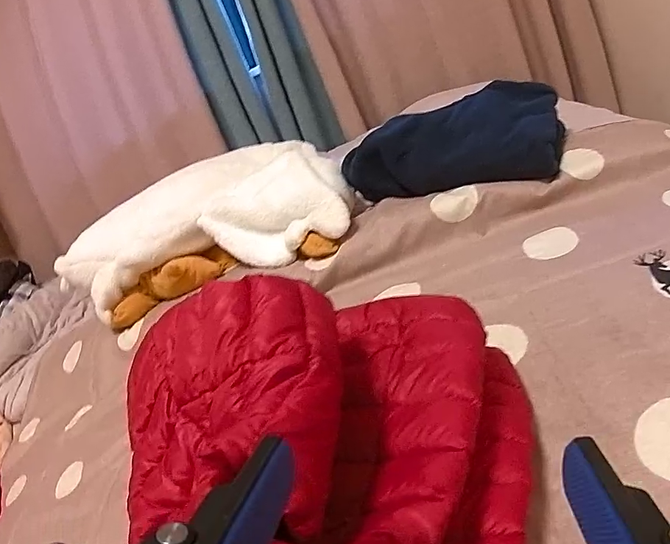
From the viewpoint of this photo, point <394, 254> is five hundred eighty-eight millimetres away.
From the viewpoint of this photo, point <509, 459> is two hundred twelve millimetres away.
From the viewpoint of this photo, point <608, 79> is one thousand one hundred seventy-seven millimetres away.
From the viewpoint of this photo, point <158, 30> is one thousand two hundred fourteen millimetres away.
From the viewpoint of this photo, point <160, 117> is one thousand three hundred thirty-nine millimetres away.
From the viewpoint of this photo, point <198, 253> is seven hundred thirty-two millimetres away.
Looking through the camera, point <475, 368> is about two hundred thirty millimetres away.
